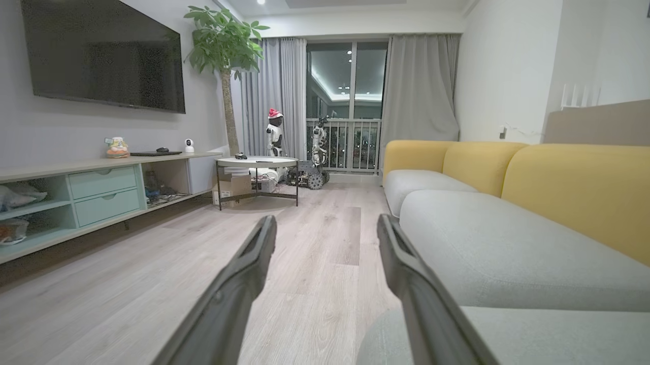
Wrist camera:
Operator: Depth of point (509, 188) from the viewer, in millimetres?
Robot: 1524
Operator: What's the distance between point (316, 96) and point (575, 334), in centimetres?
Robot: 407.5
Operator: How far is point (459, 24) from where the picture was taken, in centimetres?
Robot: 333.0
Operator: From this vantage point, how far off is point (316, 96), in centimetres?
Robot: 408.6
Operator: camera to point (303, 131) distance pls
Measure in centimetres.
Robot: 391.9
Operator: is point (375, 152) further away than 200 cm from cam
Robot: yes
